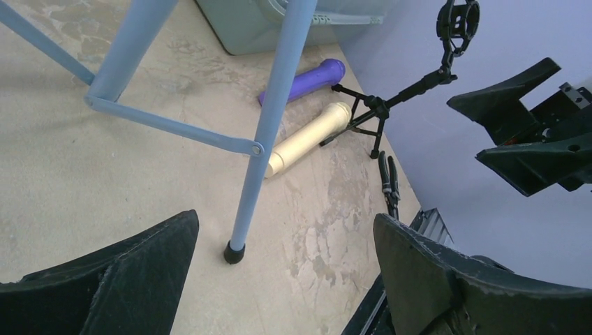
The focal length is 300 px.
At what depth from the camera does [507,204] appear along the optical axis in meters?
0.66

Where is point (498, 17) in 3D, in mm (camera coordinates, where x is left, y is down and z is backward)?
(-386, -294, -578)

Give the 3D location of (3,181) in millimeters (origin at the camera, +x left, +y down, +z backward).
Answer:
(203, 8, -204)

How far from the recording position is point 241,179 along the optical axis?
355mm

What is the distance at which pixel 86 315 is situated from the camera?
2.74 inches

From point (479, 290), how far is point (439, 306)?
0.066 feet

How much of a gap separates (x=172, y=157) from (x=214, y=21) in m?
0.21

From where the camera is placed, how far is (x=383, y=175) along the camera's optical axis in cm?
61.7

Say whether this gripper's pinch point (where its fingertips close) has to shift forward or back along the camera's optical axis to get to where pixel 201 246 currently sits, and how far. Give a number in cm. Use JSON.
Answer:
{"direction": "forward", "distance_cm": 14.1}

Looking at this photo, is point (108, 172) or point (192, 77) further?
point (192, 77)

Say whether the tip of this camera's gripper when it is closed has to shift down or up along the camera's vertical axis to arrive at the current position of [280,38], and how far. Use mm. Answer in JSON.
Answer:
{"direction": "up", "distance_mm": 90}

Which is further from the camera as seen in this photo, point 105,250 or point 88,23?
point 88,23

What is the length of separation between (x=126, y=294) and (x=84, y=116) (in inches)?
9.09

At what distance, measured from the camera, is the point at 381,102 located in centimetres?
51.1

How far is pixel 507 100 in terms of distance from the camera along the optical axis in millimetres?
364

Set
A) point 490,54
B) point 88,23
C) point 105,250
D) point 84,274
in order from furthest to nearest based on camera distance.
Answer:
point 490,54 → point 88,23 → point 105,250 → point 84,274

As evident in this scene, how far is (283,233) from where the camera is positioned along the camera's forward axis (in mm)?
370

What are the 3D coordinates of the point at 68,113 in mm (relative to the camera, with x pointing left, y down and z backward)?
(192, -46, -248)

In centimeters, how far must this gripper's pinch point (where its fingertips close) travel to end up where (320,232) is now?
28.1

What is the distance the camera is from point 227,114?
1.235ft

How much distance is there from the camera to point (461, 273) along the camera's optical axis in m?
0.07

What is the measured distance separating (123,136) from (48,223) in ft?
0.31

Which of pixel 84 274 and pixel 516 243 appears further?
pixel 516 243

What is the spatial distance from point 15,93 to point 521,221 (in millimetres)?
840

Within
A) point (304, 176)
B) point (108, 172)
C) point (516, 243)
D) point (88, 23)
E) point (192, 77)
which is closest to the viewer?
point (108, 172)

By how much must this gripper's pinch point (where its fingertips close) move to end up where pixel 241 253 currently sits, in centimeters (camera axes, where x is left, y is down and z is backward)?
(4.9, 5.8, -14.4)

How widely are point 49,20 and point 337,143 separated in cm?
40.8
